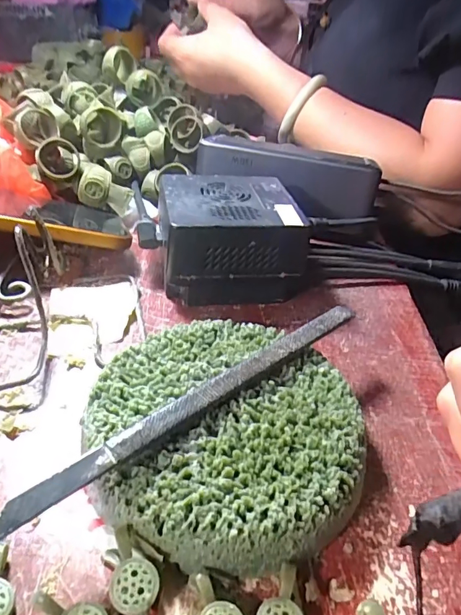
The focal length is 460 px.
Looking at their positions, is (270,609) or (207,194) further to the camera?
(207,194)

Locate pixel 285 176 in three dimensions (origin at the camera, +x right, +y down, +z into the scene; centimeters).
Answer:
(3.9, -9.2, 32.1)

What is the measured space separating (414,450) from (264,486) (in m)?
0.079

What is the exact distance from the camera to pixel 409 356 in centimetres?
24.0

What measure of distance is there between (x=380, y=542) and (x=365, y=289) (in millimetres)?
165

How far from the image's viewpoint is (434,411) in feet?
0.687

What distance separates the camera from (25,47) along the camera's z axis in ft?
2.408

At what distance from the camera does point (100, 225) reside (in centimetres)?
31.8

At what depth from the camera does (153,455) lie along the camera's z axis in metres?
0.151

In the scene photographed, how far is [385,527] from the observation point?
0.161 meters

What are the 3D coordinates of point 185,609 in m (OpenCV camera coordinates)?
(-0.013, 0.088, 0.134)

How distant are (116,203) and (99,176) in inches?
0.80

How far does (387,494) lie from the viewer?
0.172m

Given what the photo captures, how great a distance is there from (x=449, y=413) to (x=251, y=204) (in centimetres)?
14.7

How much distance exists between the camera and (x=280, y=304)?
266 mm

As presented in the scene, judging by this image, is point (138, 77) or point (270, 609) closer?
point (270, 609)

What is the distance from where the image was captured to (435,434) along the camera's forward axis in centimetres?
19.8

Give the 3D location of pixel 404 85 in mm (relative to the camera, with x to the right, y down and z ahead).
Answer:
(162, -206, 426)

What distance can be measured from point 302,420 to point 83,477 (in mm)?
77

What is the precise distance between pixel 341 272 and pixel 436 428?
121 mm

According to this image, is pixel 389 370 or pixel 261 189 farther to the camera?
pixel 261 189

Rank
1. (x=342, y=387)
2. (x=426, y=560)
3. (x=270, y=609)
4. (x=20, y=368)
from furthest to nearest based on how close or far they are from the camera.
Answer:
(x=20, y=368) → (x=342, y=387) → (x=426, y=560) → (x=270, y=609)

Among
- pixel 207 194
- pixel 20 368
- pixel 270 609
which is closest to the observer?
pixel 270 609
